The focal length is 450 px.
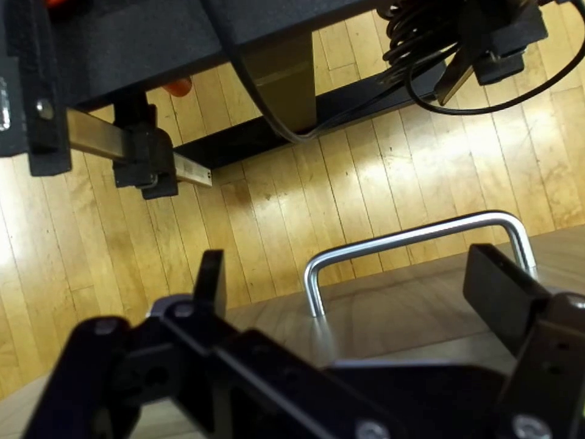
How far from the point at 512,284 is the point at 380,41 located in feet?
2.867

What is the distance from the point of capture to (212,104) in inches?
38.24

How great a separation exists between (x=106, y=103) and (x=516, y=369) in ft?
0.630

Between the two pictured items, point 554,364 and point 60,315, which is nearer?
point 554,364

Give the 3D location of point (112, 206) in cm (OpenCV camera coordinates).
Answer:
(-41.5, -3.0, 100.1)

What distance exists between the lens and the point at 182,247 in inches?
38.78

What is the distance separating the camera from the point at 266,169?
0.975 m

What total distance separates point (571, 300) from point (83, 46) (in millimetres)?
206

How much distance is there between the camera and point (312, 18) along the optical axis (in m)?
0.189

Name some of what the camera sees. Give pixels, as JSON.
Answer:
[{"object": "handle", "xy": [415, 235]}]

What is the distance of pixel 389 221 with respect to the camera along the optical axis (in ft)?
3.116

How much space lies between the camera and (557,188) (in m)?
0.928

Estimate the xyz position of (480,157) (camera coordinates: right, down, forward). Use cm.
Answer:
(38.1, -12.8, 94.3)

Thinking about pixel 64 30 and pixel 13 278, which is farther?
pixel 13 278

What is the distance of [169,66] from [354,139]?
0.799 meters

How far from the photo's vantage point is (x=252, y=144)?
0.901 meters

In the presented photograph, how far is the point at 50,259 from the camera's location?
3.325ft

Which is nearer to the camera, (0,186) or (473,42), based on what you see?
(473,42)
